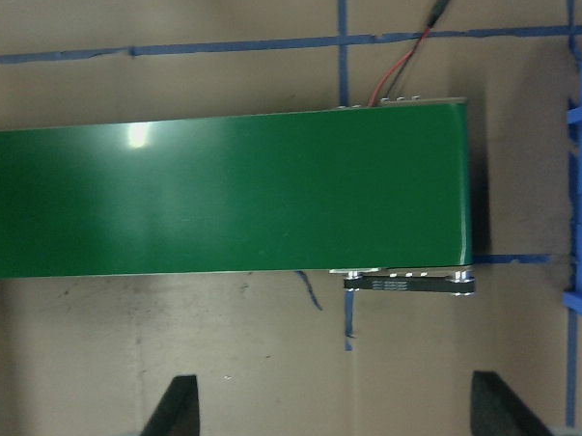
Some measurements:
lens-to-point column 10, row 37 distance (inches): 20.4
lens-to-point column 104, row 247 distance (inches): 17.7
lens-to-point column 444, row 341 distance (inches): 19.3
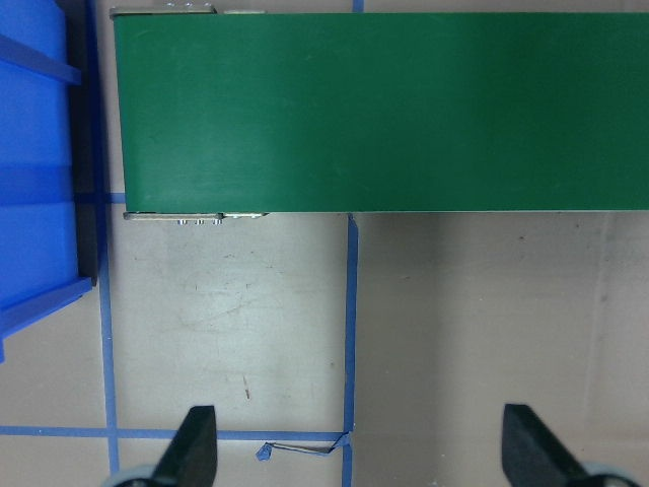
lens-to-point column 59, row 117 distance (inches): 16.1
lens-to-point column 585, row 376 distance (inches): 18.5
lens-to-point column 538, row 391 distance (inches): 18.6
